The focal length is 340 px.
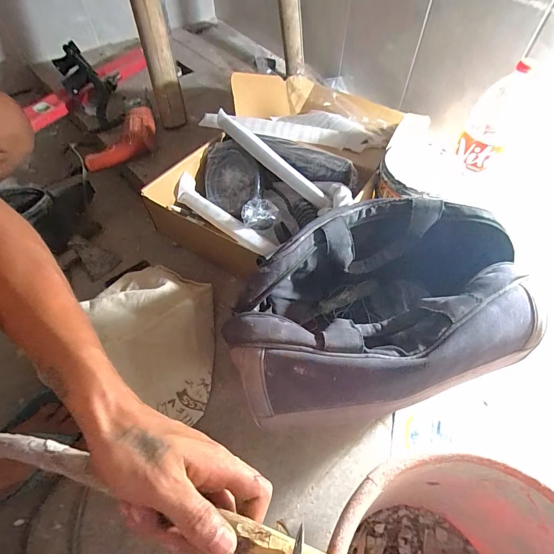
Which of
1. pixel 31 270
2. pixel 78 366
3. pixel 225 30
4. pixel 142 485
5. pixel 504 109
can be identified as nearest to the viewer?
pixel 142 485

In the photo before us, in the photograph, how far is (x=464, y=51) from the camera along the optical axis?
793mm

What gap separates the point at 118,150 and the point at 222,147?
0.286 metres

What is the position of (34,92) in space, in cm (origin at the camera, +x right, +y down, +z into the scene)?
(-82.0, -62.6, 121.2)

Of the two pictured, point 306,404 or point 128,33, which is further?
point 128,33

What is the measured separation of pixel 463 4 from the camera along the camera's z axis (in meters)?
0.756

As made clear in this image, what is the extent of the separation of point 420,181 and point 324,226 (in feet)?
1.415

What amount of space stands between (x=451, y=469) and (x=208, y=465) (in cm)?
26.2

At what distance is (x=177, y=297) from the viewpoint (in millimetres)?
572

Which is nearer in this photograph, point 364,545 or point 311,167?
point 364,545

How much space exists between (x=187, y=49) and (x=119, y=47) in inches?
9.43

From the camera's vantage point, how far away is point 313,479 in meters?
0.472

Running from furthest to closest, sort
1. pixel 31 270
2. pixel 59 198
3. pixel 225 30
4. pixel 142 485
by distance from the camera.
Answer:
pixel 225 30 > pixel 59 198 > pixel 31 270 > pixel 142 485

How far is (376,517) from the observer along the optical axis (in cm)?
42.6

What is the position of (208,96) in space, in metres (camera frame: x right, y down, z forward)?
(-0.219, -0.583, 1.127)

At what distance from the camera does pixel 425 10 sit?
878 millimetres

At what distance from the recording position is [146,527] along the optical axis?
0.224 metres

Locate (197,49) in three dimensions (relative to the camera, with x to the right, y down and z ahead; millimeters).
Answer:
(-287, -830, 1281)

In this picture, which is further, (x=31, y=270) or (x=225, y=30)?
(x=225, y=30)

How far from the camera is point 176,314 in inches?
21.89

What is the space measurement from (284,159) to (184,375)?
46.7cm

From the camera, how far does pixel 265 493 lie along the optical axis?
227mm

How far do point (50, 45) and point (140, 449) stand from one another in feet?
5.129
